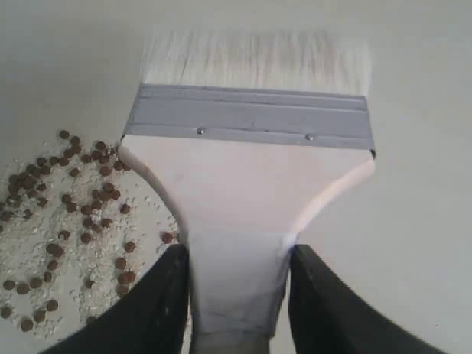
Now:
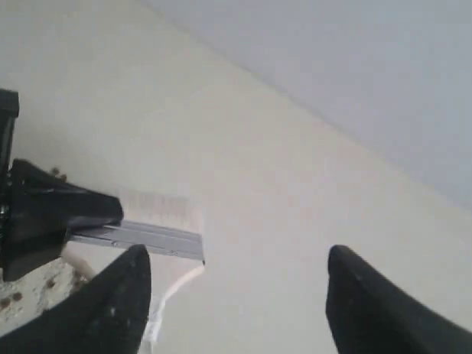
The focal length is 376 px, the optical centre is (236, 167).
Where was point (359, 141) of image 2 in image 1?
out of view
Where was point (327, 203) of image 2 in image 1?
[467, 91]
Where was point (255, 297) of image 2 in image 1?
[374, 261]
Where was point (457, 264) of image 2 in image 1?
out of view
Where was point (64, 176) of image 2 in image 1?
[75, 138]
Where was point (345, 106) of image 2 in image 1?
out of view
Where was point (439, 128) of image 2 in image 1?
out of view
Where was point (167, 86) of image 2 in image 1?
out of view
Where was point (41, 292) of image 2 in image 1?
[79, 299]
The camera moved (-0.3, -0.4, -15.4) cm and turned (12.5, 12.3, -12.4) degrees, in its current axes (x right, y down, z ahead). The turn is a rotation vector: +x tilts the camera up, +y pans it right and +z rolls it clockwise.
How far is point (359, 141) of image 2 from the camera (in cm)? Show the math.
In image 1: out of view, so can't triangulate
Depth by eye ≈ 55.7 cm
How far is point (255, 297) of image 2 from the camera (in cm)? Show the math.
In image 1: (374, 261)
Lens distortion: small
Corrected for the turn = (374, 261) rotated by (-12.5, -12.3, 12.4) degrees = (263, 368)
Disparity in y = 368 - 297 = 71 px
Pixels from centre = 368 - 167 = 201 px
Depth = (focal length × move down - pixels from centre × move ahead) / disparity = (376 × (-0.4) - 201 × (-15.4)) / 71 = (-150.4 - (-3095.4)) / 71 = 2945 / 71 = 41.5 cm
